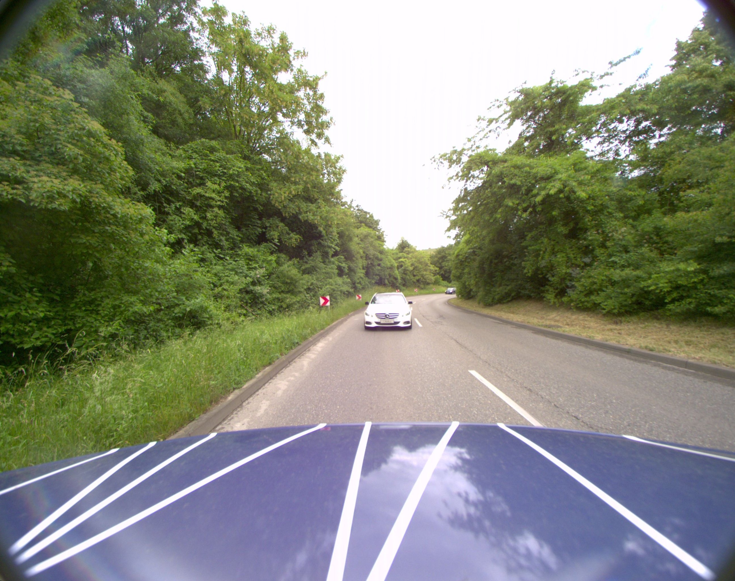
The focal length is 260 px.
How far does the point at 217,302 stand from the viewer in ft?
27.1

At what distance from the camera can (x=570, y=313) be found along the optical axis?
1034 centimetres

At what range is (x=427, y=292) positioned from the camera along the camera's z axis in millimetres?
55441

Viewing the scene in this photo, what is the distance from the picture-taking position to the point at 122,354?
16.5 feet

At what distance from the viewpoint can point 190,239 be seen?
28.6ft

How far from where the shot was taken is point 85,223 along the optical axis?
358 cm

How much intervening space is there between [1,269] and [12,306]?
45 centimetres

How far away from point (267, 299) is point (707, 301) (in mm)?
13154

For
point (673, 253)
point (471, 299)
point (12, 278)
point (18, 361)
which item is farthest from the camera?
point (471, 299)

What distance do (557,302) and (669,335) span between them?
14.2 feet

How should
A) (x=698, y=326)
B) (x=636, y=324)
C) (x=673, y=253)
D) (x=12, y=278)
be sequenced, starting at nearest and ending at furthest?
1. (x=12, y=278)
2. (x=698, y=326)
3. (x=636, y=324)
4. (x=673, y=253)

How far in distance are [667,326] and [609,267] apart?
9.06 feet

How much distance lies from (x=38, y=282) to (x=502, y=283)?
18.5 meters

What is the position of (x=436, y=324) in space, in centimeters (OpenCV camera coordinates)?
(318, 145, 1212)

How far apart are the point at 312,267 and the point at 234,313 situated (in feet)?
22.5

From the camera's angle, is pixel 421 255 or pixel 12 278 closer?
pixel 12 278

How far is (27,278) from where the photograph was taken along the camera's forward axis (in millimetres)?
3389

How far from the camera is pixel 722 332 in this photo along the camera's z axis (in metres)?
5.70

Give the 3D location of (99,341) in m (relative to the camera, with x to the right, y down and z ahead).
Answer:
(-3.90, 0.69, 3.73)

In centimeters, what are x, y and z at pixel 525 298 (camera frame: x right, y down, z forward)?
(918, 26, 1514)

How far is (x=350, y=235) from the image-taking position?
25314mm

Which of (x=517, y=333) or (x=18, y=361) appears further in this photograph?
(x=517, y=333)

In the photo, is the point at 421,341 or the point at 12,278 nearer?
the point at 12,278
